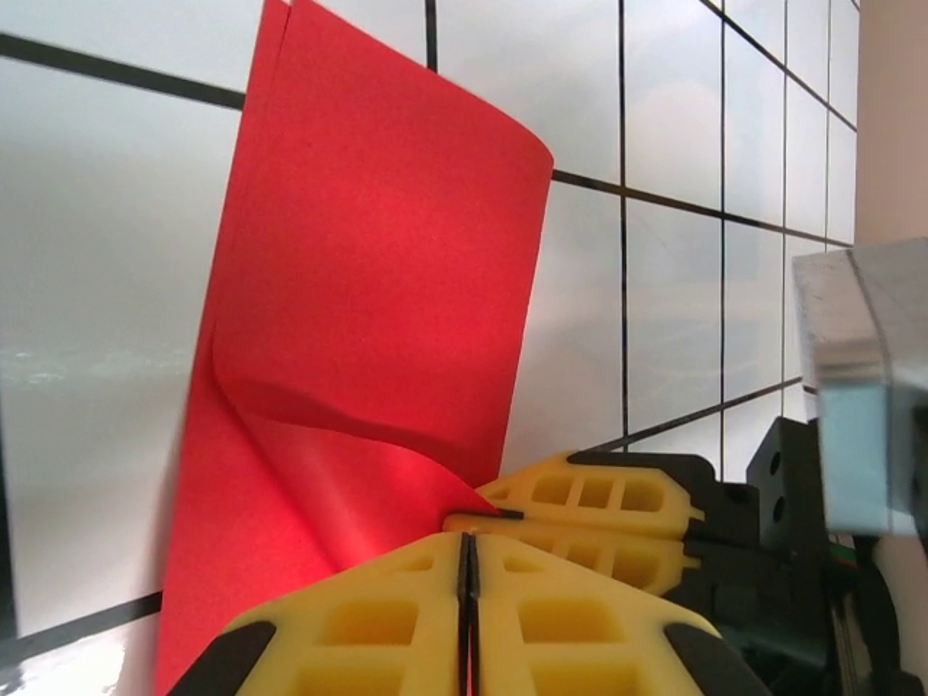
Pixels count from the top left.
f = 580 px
**In this image, how far are the gripper's fingertips from the grey metal block at pixel (x=863, y=393), in mm?**
64 millimetres

**From the fingertips, how far forward (along the gripper axis) is the paper at pixel (x=379, y=261), in mm?**
71 millimetres

**how do i move the hand so it points straight at the paper at pixel (x=379, y=261), left/right and up/down
[mm]**
23 millimetres left / 28 millimetres up

